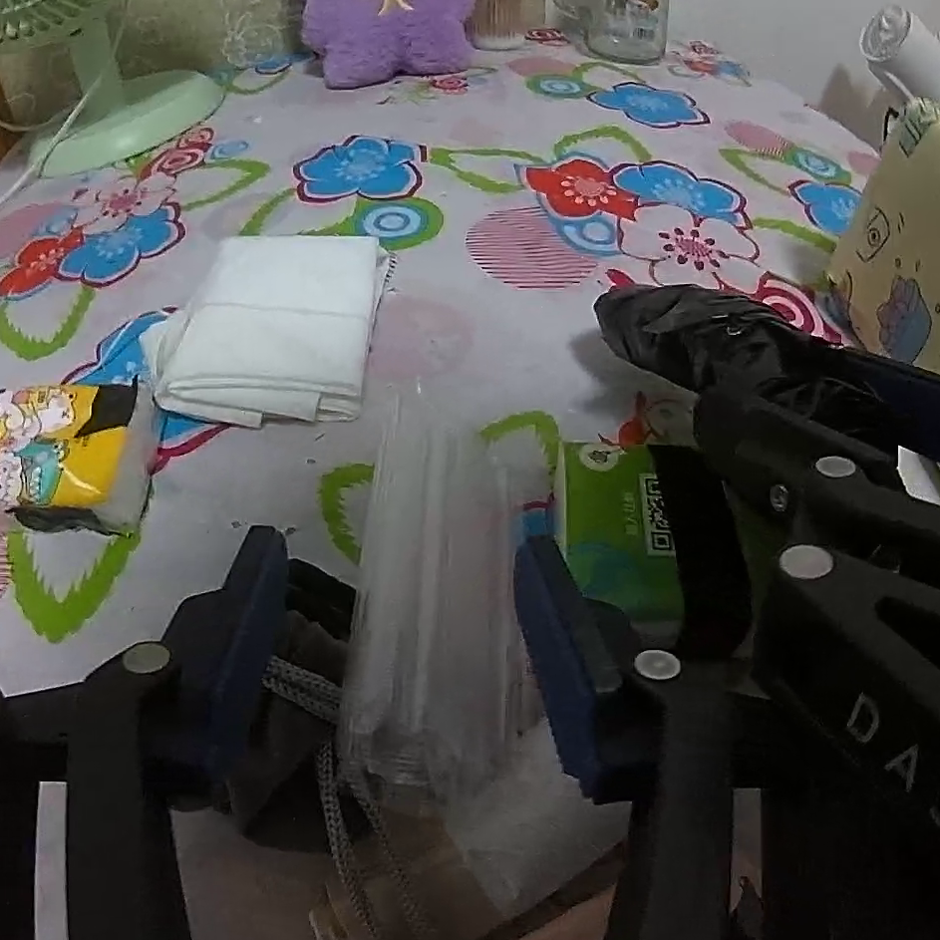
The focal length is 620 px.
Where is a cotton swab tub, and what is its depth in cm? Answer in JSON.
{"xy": [499, 9], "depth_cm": 46.2}
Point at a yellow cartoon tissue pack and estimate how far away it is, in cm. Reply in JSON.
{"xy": [46, 458], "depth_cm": 17.0}
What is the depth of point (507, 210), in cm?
28.5
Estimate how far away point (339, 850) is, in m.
0.096
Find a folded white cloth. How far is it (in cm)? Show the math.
Location: (280, 328)
Edge pixels: (153, 329), (372, 333)
Apparent size = √((372 - 153)² + (333 - 329)²) = 219 px
Real size ≈ 7.8 cm
Depth = focal length · real size / apparent size = 620 · 7.8 / 219 = 22.1 cm
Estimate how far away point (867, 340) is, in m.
0.193
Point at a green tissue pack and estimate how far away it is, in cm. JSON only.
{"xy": [629, 527], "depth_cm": 13.6}
